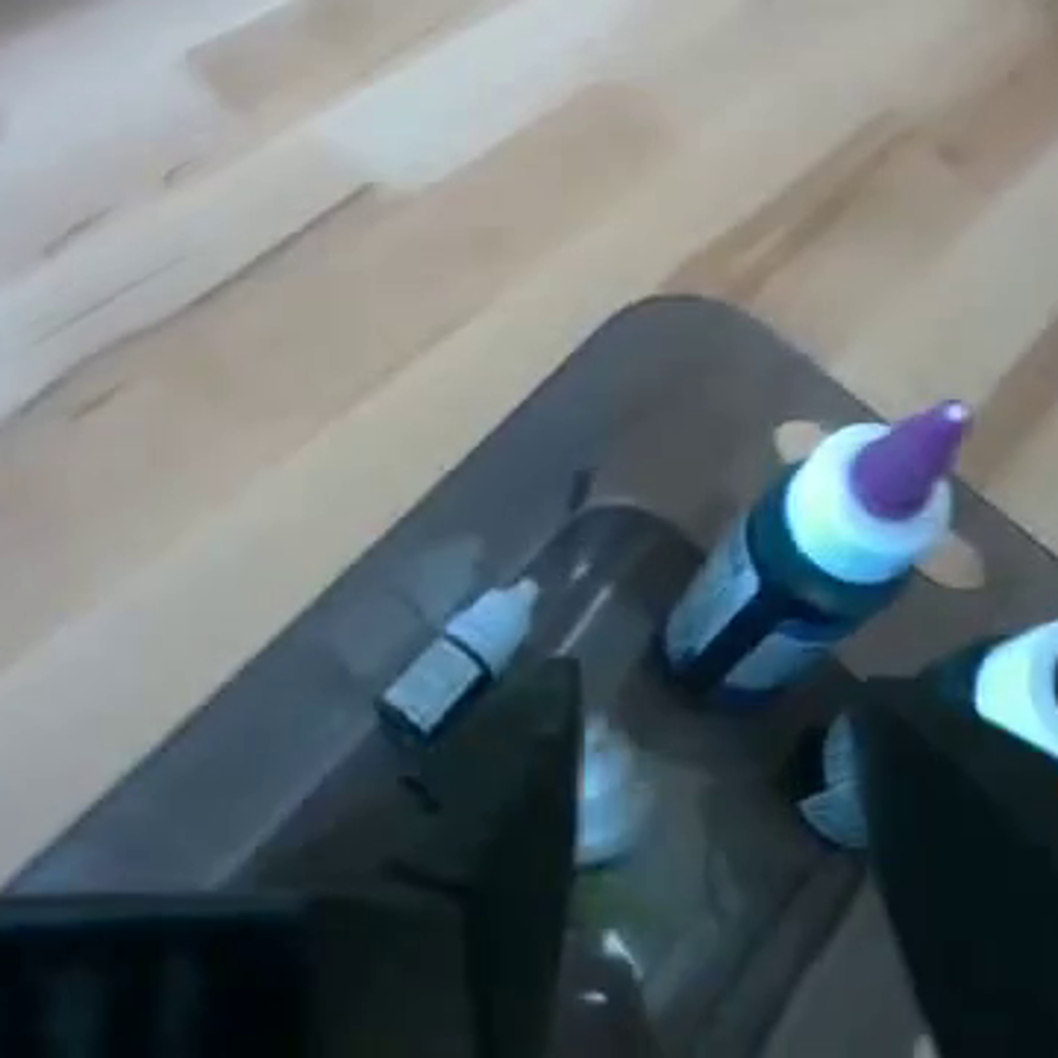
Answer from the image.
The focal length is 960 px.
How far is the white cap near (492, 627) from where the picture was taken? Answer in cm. Approximately 24.3 cm.
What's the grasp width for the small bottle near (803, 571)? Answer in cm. About 3.3 cm across.
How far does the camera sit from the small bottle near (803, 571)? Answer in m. It's about 0.193 m away.
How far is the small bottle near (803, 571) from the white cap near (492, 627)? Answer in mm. They're about 88 mm apart.
